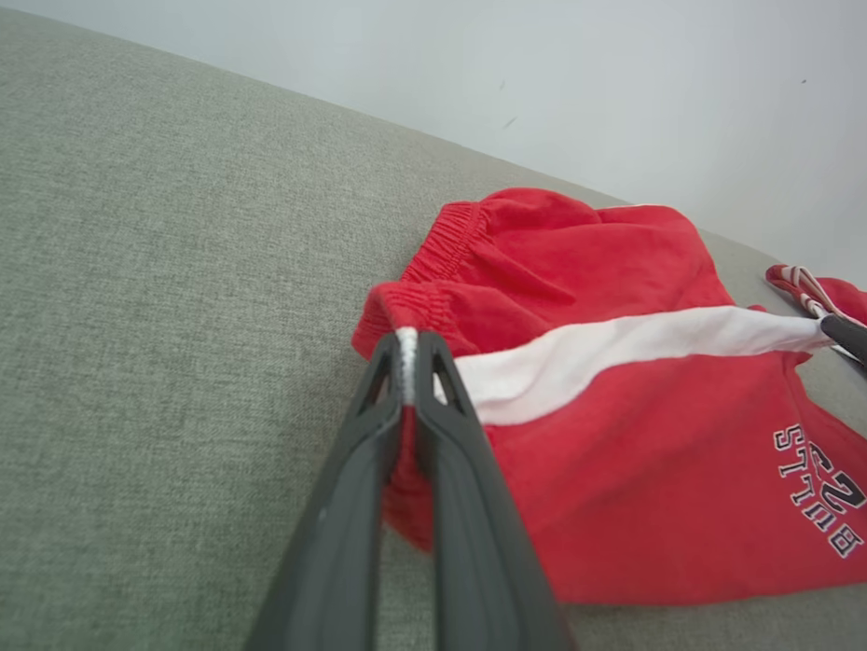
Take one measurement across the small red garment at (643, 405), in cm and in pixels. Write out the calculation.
True size ~ 20.6 cm
Edges: (478, 203), (794, 590)
Apparent size = sqrt((794 - 478)**2 + (590 - 203)**2) = 500 px
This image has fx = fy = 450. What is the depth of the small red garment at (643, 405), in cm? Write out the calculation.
Depth = focal length * true size / apparent size = 450 * 20.6 / 500 = 18.5 cm
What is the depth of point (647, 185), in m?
0.65
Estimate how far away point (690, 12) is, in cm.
49.7
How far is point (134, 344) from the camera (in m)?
0.14
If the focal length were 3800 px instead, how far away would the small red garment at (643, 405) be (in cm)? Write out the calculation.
Depth = focal length * true size / apparent size = 3800 * 20.6 / 500 = 156.6 cm
